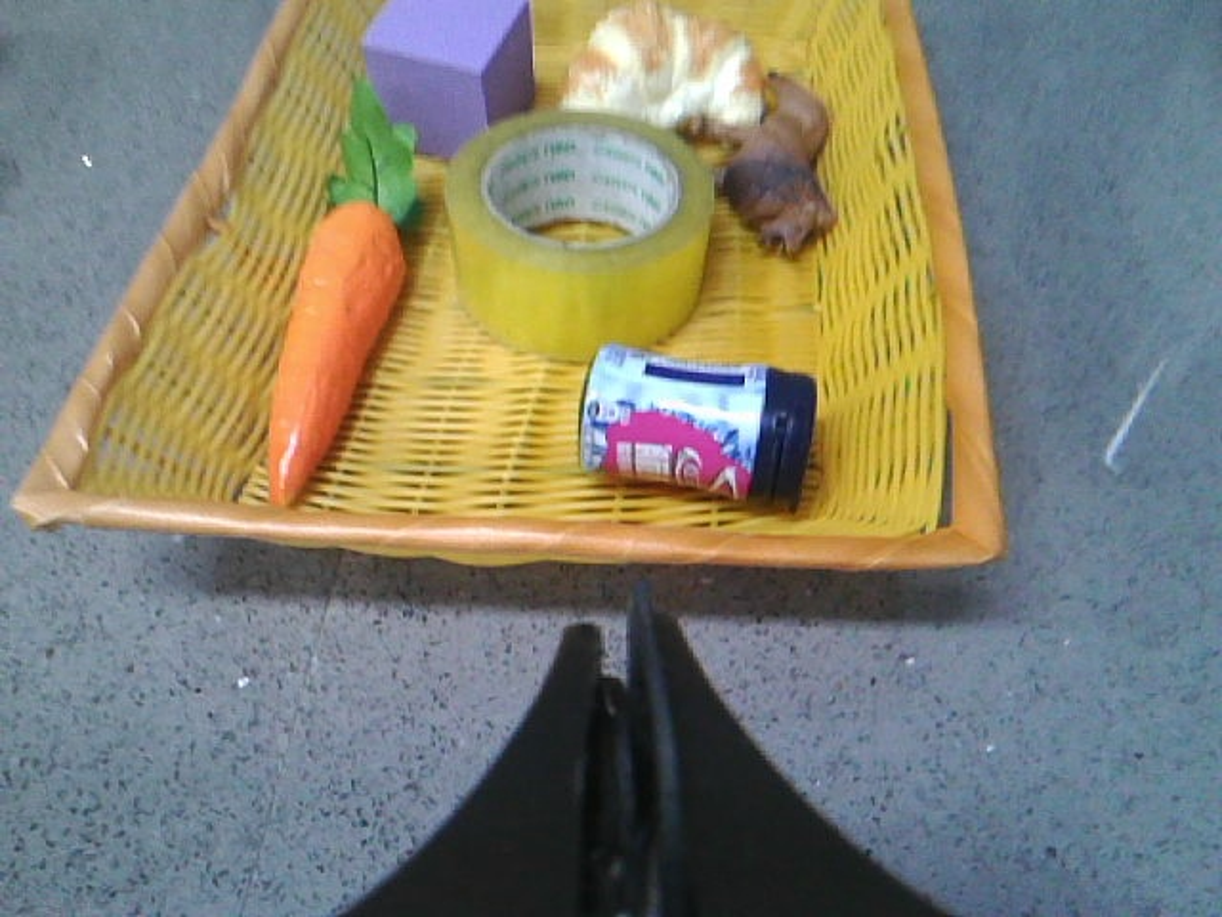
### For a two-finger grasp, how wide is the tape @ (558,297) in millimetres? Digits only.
99

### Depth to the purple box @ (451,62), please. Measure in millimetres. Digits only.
416

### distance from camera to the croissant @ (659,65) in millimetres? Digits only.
439

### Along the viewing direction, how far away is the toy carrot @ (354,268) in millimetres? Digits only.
377

